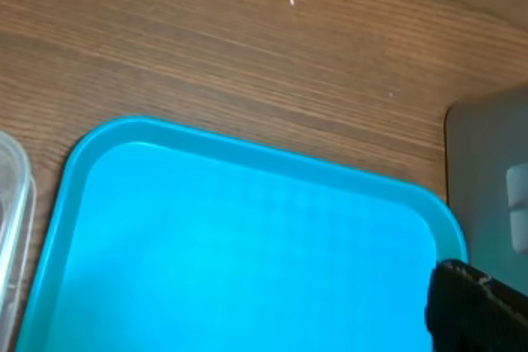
Prompt: What side-to-side motion aligns the claw with the teal tray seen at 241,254?
(1) left 31 mm
(2) right 31 mm
Response: 2

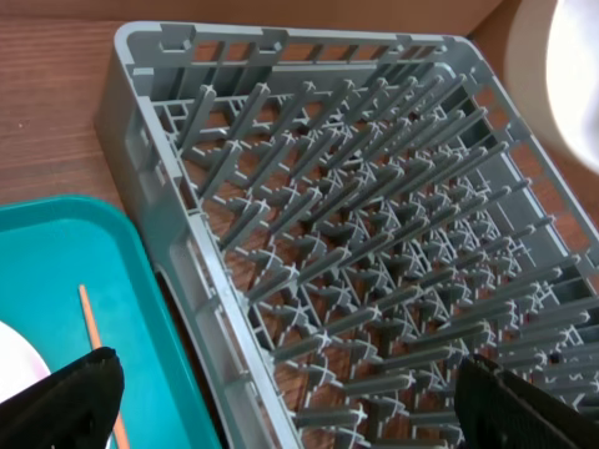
Prompt: What side-to-side motion aligns the claw with the teal tray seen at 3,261?
(1) left 204 mm
(2) right 204 mm
Response: 1

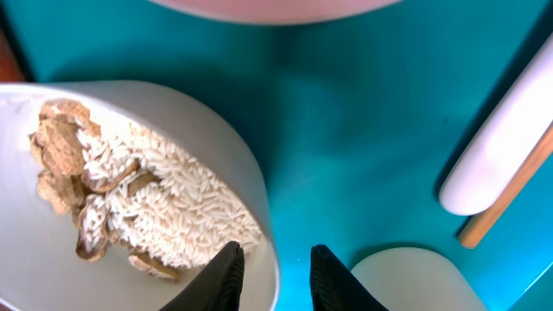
Prompt: What side-to-side motion aligns the claw with the white bowl seen at 53,282?
(1) right 93 mm
(2) left 93 mm
Response: 2

